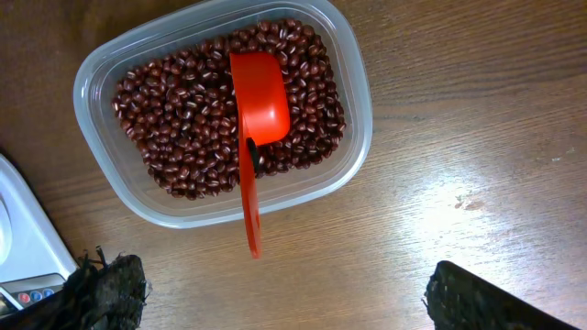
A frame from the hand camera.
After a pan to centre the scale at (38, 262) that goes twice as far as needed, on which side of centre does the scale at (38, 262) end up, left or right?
right
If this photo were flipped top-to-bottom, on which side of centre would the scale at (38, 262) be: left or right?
left
